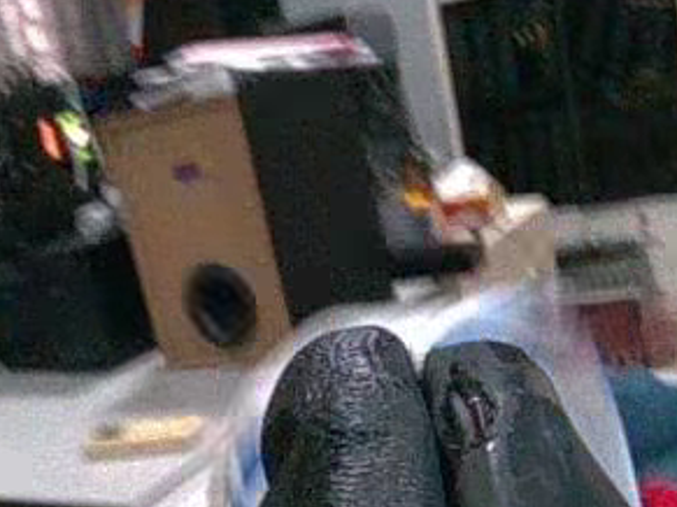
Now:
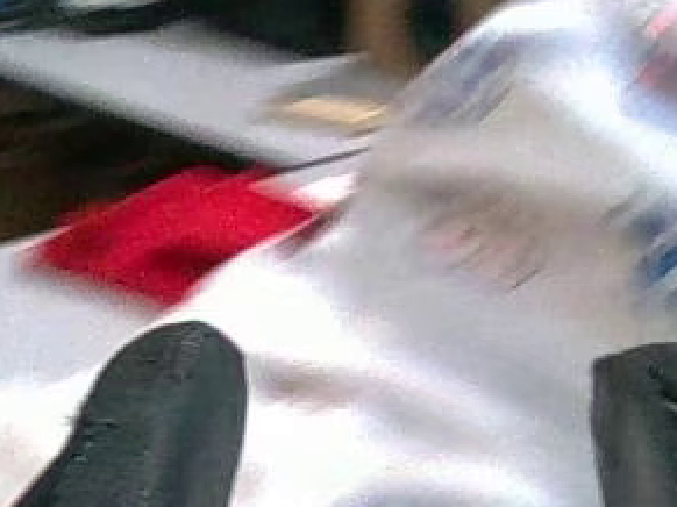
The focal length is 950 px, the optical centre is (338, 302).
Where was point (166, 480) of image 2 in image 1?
on the gripper
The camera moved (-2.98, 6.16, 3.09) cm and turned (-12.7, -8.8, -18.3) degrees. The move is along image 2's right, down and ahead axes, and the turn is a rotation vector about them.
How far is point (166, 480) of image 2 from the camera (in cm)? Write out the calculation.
Same point in image 1: it moves with the camera, so can't triangulate
Depth: about 7.1 cm
